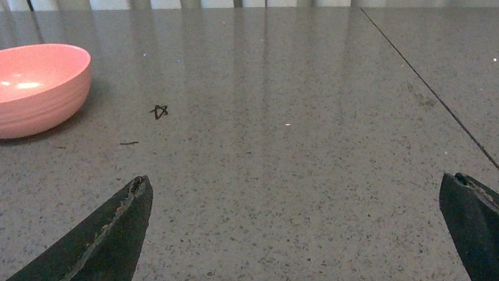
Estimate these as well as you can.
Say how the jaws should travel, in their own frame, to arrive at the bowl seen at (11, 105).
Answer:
left 20.8 cm; down 7.5 cm; forward 17.0 cm
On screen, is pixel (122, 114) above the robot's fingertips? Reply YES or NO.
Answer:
YES
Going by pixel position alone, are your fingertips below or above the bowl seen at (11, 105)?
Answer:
below
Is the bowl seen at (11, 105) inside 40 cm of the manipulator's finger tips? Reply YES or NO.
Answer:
YES
